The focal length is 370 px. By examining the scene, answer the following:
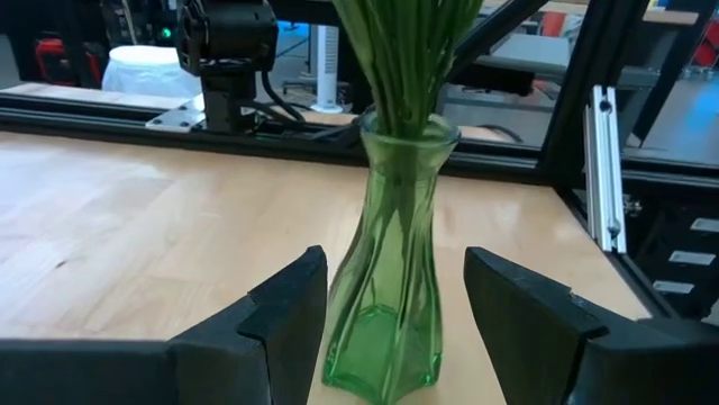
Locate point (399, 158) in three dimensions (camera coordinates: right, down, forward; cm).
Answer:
(1.2, -1.6, 12.2)

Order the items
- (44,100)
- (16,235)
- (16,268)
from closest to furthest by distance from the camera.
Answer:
1. (16,268)
2. (16,235)
3. (44,100)

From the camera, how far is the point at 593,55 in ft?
1.059

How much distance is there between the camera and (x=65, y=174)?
0.334 meters

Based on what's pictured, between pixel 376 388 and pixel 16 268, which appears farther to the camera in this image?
pixel 16 268

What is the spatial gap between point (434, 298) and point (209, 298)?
13.8cm

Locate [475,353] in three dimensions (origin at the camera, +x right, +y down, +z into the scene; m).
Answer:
(0.063, 0.082, 0.200)

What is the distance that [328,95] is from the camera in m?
3.255

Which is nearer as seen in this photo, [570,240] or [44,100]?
[570,240]

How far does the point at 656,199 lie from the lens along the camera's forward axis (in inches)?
15.00

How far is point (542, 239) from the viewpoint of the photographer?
0.991 feet

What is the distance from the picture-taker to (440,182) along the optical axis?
14.83 inches

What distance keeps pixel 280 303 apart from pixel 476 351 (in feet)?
0.538

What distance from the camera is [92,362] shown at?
35 mm

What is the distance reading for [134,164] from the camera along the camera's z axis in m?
0.362

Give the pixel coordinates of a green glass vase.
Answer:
(393, 282)

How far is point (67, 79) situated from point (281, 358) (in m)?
4.124

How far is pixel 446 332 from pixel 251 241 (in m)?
0.152
